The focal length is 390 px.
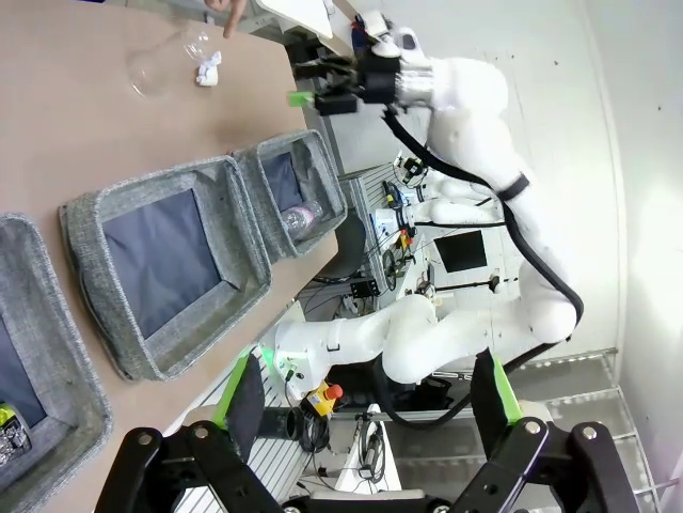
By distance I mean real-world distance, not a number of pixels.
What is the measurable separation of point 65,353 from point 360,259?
142.6 cm

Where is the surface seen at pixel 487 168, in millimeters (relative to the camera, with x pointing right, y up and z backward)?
(215, 143, -554)

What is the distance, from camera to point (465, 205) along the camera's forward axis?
1.916 metres

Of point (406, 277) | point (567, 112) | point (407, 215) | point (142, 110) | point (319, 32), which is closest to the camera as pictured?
point (142, 110)

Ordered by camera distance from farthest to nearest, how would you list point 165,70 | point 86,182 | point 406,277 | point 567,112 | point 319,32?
1. point 567,112
2. point 406,277
3. point 319,32
4. point 165,70
5. point 86,182

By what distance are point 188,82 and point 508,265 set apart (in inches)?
126.38

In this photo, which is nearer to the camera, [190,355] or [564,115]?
[190,355]

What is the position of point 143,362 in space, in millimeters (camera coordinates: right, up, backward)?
(-217, -108, -367)

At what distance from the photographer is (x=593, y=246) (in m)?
3.086

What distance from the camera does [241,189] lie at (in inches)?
22.58

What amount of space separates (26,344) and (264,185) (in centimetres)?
45.7

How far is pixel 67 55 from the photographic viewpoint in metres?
0.347

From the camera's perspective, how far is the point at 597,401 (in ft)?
9.511

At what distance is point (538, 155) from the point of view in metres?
3.023

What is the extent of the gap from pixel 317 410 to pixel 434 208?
122.9 cm

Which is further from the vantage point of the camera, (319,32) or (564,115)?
(564,115)

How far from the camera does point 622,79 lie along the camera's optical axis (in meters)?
2.275

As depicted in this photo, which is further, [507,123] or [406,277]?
[507,123]

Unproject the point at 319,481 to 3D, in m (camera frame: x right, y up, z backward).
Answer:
(-0.077, -0.639, -1.004)

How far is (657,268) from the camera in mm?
2310

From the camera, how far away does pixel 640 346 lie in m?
2.662

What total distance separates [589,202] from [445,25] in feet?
6.660

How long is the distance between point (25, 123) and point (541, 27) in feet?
11.813
